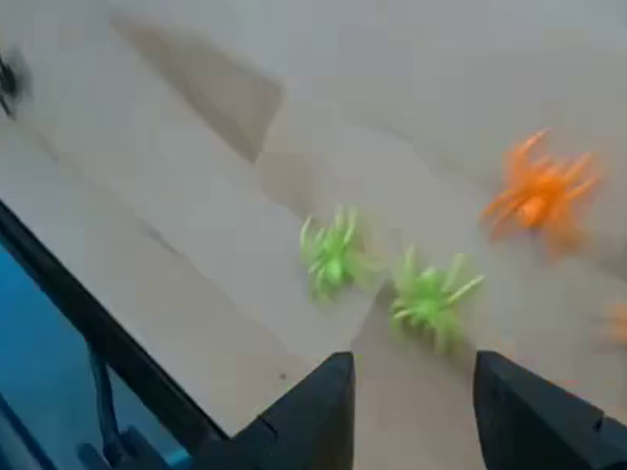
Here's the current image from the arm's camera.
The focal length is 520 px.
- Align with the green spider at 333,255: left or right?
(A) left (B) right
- (A)
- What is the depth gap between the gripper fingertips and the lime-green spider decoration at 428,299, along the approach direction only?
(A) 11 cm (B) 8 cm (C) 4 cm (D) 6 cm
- (D)
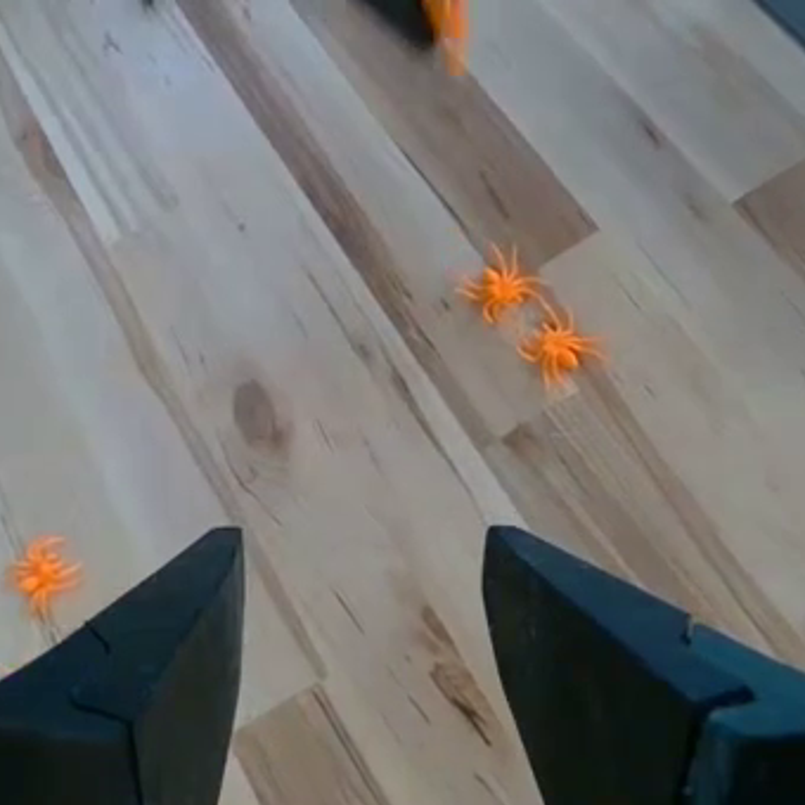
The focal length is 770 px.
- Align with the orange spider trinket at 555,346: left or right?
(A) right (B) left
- (A)
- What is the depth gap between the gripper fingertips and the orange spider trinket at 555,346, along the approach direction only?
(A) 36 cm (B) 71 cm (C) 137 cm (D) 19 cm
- (D)
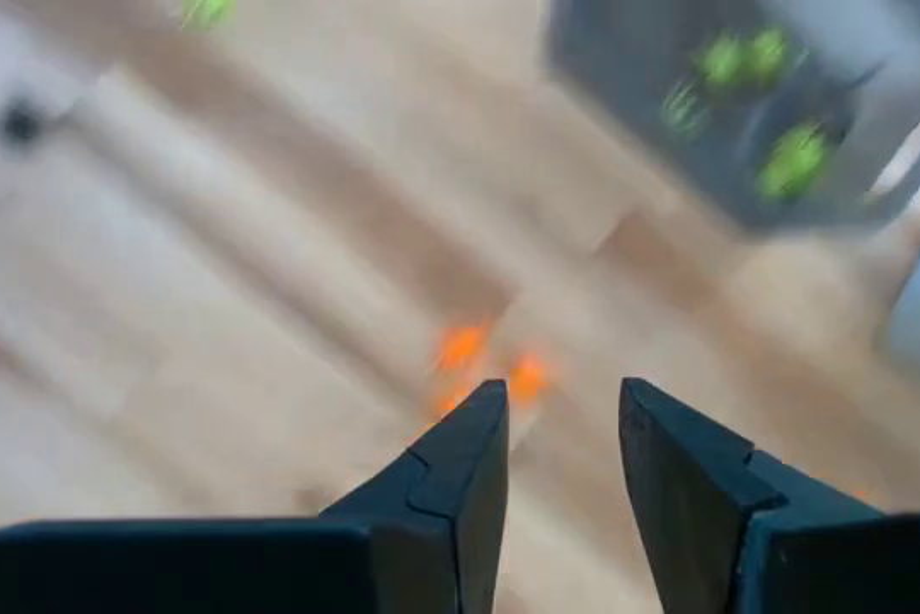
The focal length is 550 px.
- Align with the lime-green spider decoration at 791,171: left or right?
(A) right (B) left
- (A)
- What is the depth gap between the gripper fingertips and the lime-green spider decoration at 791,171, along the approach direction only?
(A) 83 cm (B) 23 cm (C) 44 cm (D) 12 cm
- (B)
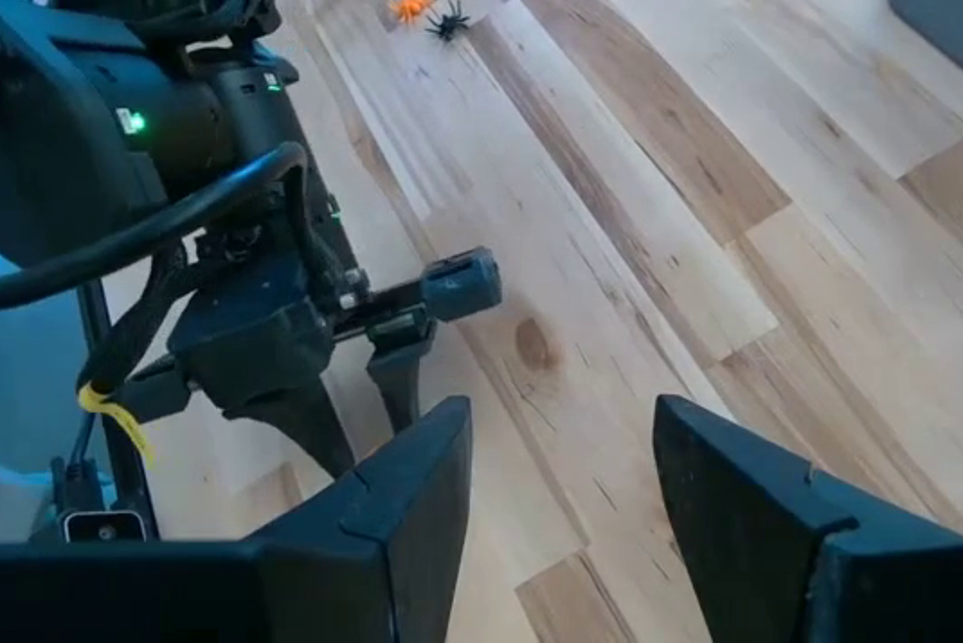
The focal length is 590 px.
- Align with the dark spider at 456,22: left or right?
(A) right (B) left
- (B)
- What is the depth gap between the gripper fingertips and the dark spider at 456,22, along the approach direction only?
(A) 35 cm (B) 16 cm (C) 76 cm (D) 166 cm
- (A)
